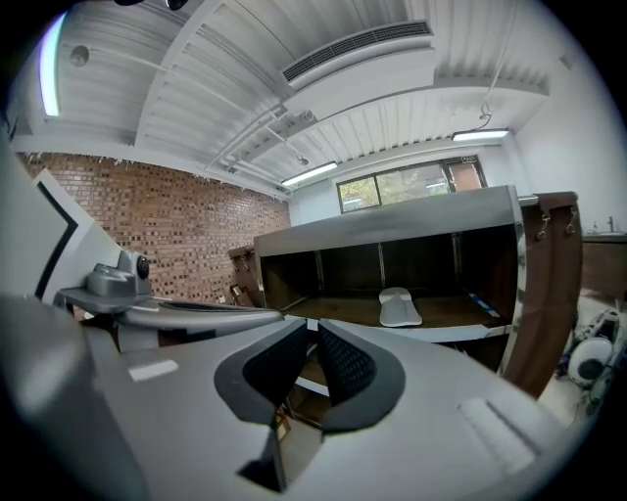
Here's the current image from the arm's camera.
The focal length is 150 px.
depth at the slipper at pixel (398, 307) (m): 0.38
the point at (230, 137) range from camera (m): 1.84
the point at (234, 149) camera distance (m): 1.79
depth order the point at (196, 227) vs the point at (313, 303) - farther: point at (196, 227)
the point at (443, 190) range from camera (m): 2.48
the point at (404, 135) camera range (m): 2.18
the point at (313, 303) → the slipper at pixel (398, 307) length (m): 0.35
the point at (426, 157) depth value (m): 2.44
